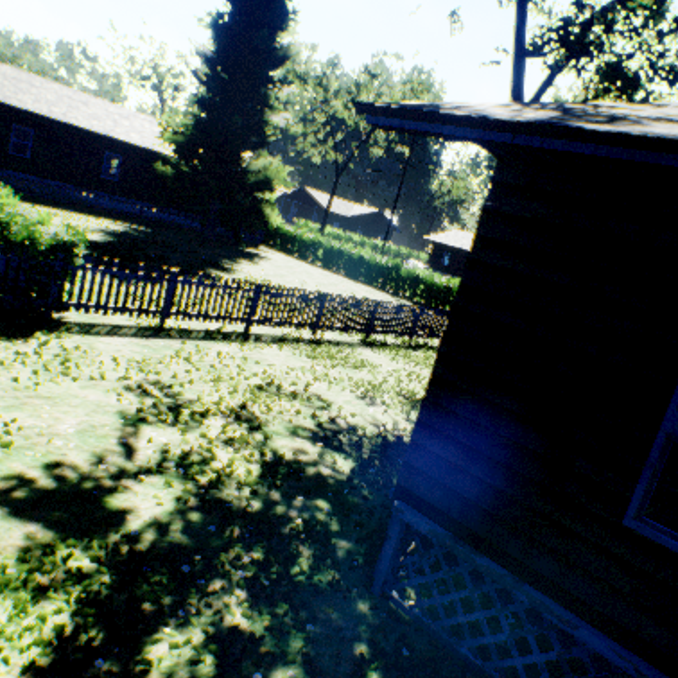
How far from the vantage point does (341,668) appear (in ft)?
15.8

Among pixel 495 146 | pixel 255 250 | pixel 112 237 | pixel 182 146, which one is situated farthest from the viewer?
pixel 255 250

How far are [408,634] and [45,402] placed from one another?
5.96 m

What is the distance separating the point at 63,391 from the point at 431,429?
19.9 feet

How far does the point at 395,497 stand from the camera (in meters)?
5.78

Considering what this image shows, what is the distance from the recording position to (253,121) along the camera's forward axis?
37.4m

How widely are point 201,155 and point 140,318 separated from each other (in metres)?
26.5

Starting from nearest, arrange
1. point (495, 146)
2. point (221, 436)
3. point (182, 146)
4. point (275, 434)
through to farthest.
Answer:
point (495, 146) < point (221, 436) < point (275, 434) < point (182, 146)

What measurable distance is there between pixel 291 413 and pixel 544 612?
659cm

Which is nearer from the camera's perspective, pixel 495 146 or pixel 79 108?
pixel 495 146

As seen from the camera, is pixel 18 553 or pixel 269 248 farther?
pixel 269 248

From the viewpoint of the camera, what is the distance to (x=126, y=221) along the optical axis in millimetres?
35347

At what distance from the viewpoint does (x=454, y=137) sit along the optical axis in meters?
4.10

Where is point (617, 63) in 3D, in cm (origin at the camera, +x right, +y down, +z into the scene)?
(788, -774, 1568)

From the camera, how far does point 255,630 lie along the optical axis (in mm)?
5027

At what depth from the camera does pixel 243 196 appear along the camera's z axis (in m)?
39.3

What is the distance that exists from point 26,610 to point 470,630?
400 centimetres

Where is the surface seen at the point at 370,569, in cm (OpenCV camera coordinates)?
(37, 255, 629)

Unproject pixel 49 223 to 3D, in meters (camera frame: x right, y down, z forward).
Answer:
(-6.24, -2.51, 13.12)

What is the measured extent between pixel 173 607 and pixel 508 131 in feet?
15.2

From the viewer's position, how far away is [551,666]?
17.9 ft

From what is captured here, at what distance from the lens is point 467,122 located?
3.91 metres

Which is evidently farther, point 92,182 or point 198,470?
point 92,182
